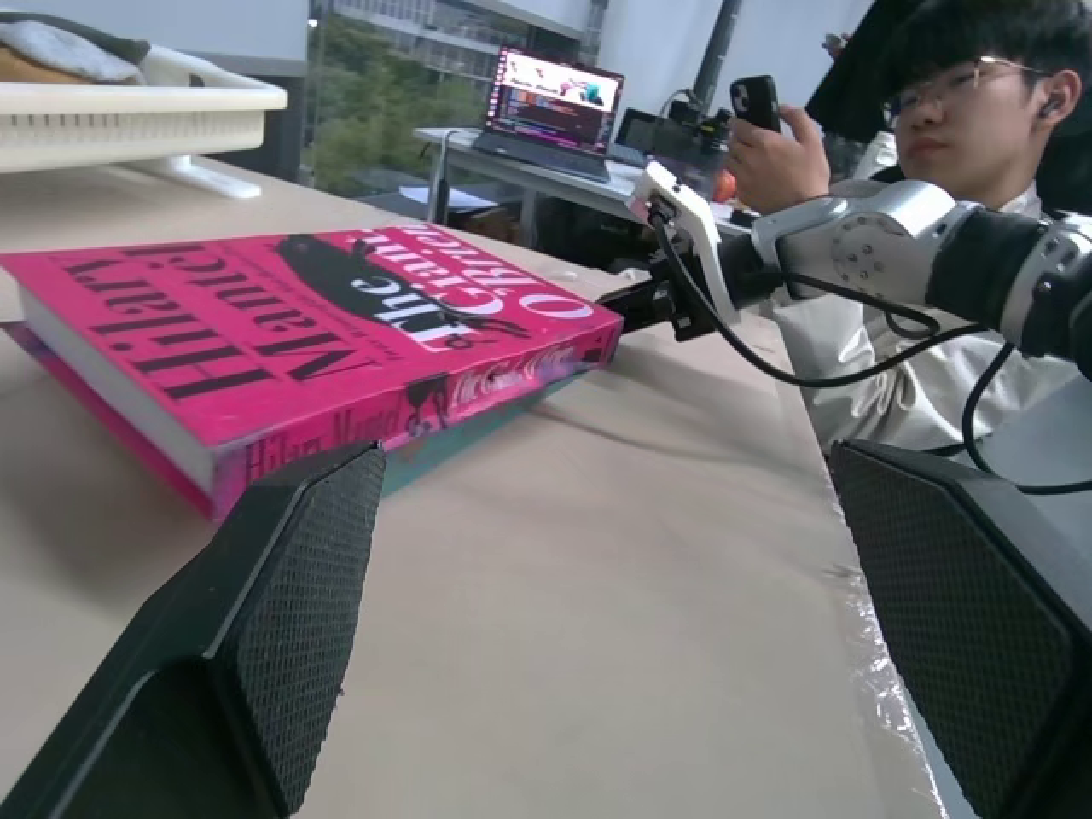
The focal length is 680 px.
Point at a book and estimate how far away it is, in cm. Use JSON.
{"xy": [244, 357], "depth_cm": 23.6}
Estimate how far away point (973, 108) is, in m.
0.77
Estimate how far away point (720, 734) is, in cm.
21.5
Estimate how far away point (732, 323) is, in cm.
43.4
